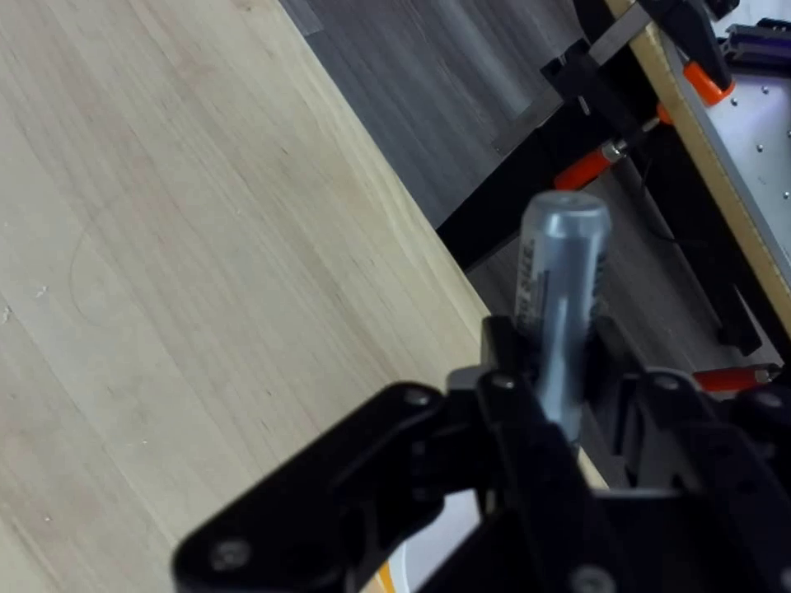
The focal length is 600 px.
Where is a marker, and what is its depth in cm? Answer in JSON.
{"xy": [564, 233], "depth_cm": 14.4}
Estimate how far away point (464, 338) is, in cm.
33.2
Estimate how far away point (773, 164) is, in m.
0.45
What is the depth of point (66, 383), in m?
0.26
